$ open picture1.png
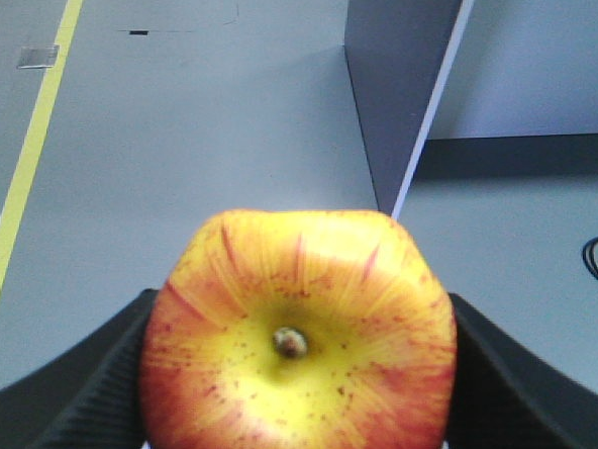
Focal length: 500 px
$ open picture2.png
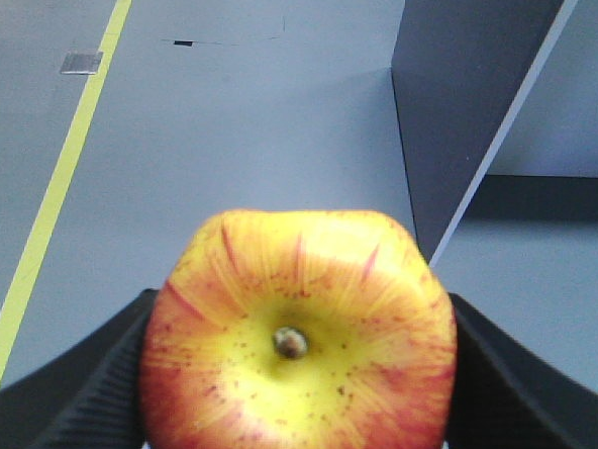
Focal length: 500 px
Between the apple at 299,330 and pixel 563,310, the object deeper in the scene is pixel 563,310.
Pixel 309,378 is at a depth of 0.3ft.
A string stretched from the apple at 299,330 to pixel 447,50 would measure 3.7ft.
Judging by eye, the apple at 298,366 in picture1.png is 0.3ft from the camera.
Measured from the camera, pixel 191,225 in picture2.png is 4.3ft away.
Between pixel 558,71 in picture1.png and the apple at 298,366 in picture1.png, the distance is 4.9ft.
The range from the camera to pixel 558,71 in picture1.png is 4.4ft.
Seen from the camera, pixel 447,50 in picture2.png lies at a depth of 3.6ft.
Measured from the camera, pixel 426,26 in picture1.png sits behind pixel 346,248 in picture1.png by 2.7ft.
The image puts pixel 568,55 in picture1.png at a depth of 4.2ft.
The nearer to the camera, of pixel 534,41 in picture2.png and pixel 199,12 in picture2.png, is pixel 534,41 in picture2.png.
